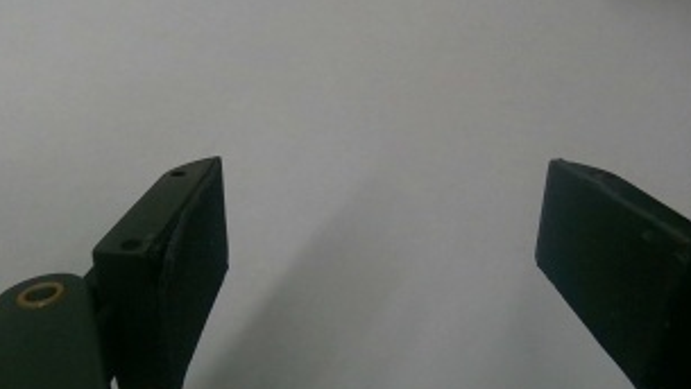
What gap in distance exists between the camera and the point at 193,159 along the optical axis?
160 millimetres

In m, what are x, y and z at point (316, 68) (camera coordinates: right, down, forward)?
(-0.012, -0.049, 0.189)

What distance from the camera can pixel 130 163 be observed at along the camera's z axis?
0.507ft

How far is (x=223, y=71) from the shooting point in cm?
18.1

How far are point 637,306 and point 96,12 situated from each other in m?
0.199

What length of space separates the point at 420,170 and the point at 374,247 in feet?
0.116

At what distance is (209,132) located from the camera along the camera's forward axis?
16.6cm

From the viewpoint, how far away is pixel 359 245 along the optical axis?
15.4 centimetres

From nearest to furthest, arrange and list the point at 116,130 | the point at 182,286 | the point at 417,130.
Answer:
the point at 182,286 < the point at 116,130 < the point at 417,130

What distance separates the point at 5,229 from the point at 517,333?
0.153 m

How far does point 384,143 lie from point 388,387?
0.270ft

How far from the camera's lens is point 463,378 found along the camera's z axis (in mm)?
139

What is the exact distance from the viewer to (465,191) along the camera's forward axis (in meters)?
0.172

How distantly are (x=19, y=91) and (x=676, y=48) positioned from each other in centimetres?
28.2

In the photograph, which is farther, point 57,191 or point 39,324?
point 57,191

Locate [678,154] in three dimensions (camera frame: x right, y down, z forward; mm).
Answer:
(134, -16, 200)

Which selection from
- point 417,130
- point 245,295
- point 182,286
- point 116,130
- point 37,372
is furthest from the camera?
point 417,130

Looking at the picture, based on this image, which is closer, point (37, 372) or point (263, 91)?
point (37, 372)

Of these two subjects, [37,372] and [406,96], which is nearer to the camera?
[37,372]

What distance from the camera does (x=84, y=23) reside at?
0.181m

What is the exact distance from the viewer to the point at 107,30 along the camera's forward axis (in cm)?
18.1

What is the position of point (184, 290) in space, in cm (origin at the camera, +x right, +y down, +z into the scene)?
(-2.5, 1.5, 7.7)

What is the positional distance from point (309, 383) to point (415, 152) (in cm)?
8.7
